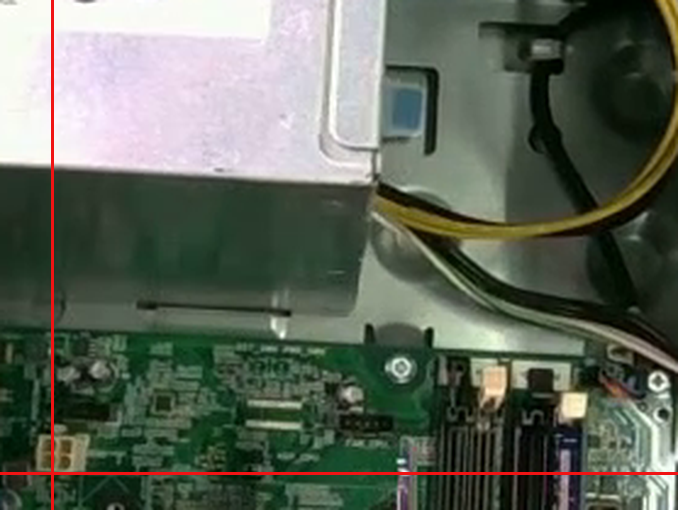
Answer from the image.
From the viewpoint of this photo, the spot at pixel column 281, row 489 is 26.2 cm away.
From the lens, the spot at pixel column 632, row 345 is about 26.3 cm away.
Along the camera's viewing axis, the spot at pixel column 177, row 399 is 26.7 cm out.
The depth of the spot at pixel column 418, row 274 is 28.3 cm.
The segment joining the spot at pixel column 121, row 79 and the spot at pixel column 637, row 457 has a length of 19.0 cm.
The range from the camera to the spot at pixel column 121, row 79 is 13.5 cm.
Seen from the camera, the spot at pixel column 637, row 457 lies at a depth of 26.5 cm.
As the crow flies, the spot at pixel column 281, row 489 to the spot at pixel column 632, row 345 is 10.4 cm.
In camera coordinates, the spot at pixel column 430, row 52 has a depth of 29.7 cm.
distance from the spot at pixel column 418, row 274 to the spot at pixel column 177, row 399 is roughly 7.8 cm
